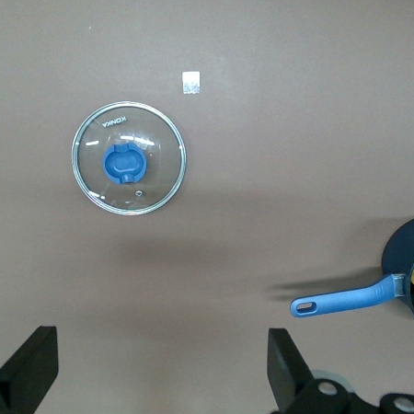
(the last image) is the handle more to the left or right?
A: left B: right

B

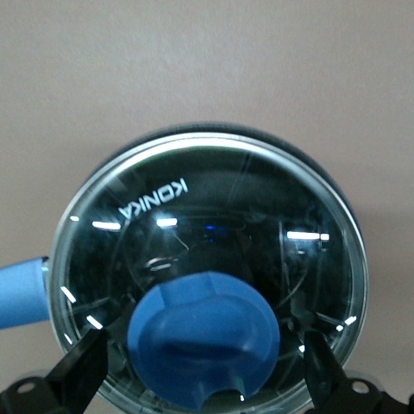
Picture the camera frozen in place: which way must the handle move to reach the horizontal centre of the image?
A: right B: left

A

